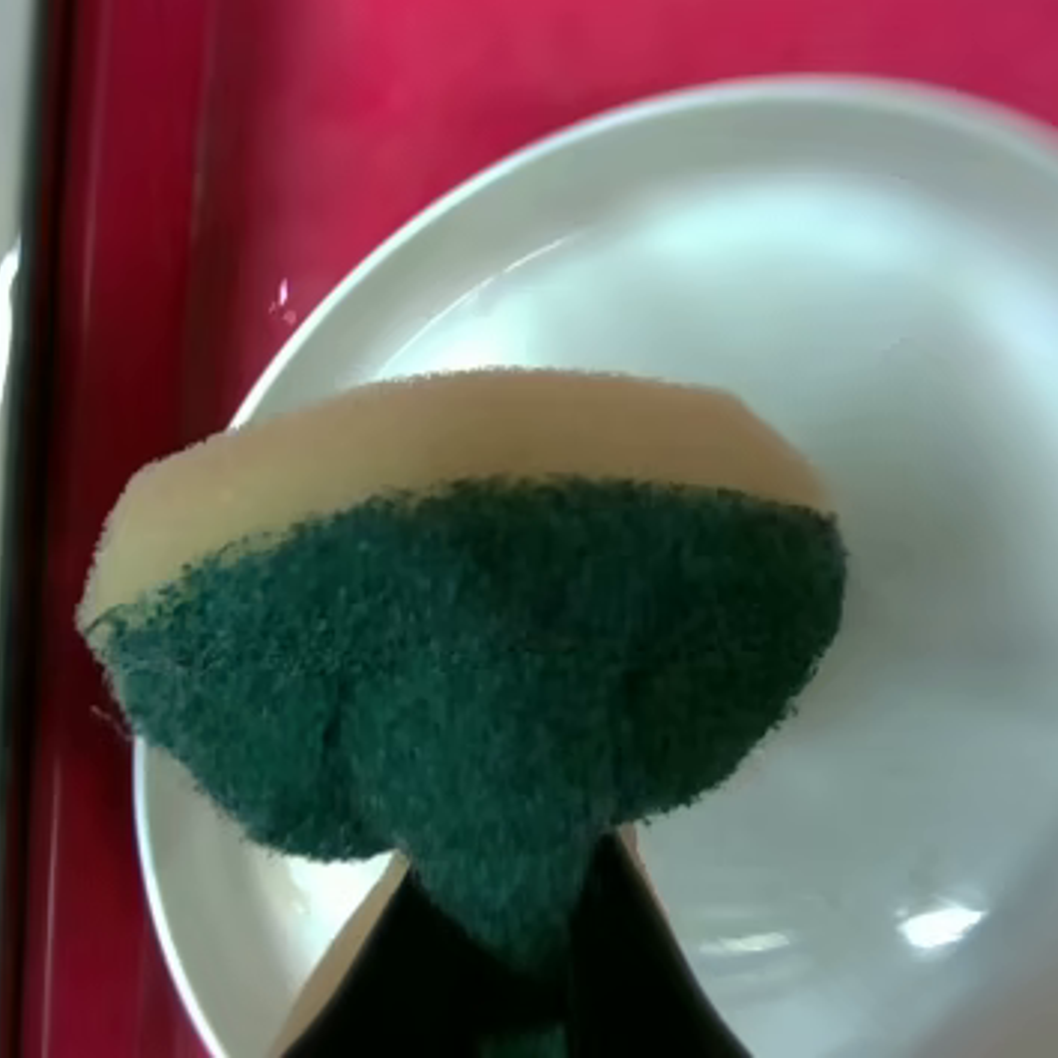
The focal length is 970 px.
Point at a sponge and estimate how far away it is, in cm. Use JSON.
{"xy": [461, 599], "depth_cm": 6.6}
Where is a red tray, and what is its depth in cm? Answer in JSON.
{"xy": [282, 103], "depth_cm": 13.1}
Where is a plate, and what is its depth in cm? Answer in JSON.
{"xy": [847, 249], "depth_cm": 15.0}
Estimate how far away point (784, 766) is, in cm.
16.6
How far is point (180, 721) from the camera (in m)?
0.068
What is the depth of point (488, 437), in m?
0.070
